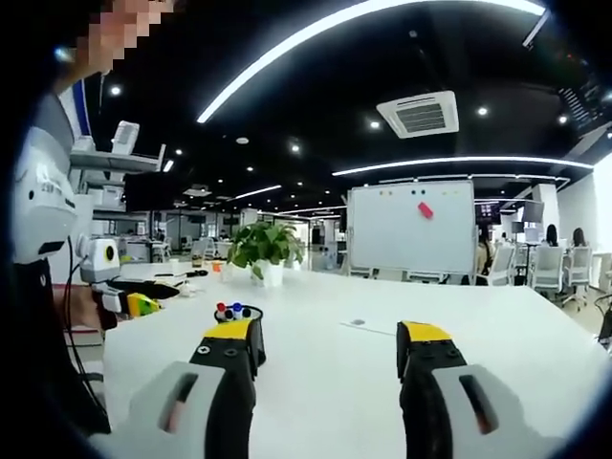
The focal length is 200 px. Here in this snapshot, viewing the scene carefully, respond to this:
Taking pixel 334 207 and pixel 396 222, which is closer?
pixel 396 222

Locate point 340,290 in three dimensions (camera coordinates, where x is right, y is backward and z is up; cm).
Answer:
(9.4, -88.8, -25.1)

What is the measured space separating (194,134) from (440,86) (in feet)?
12.666

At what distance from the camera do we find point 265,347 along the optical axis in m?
0.367

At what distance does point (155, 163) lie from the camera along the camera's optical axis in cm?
161.7

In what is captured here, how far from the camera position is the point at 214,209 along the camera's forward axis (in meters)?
5.024

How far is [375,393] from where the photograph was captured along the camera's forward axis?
8.84 inches

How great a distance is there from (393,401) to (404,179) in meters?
5.146

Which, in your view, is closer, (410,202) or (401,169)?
(410,202)

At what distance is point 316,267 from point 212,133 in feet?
12.478

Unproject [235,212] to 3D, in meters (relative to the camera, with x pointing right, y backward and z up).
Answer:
(-2.318, -5.208, 0.602)

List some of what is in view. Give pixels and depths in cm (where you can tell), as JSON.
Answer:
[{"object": "table", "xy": [325, 369], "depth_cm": 30.0}, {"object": "pen holder", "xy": [259, 335]}, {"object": "plant", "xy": [260, 247], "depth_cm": 80.9}]

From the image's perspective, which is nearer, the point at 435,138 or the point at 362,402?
the point at 362,402

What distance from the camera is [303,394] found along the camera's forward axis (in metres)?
0.230

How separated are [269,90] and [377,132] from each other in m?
1.827

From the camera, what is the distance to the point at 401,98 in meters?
1.750

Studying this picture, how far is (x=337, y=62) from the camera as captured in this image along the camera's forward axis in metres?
1.578

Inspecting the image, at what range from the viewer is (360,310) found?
0.618 metres
